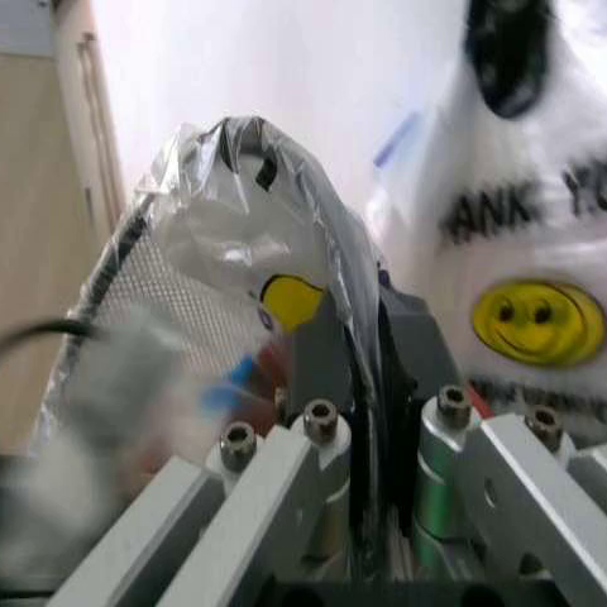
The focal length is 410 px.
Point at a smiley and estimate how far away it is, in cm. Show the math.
Location: (533, 321)
Opposite edges: (472, 319), (606, 327)
Size in the image = √((606 - 472)² + (327 - 319)²) = 134 px
Actual size ≈ 11.8 cm
Distance from the camera = focal length · actual size / size in the image = 410 · 11.8 / 134 = 36.1 cm
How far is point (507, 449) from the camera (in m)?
0.076
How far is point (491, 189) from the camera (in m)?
0.397
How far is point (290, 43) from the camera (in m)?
0.539
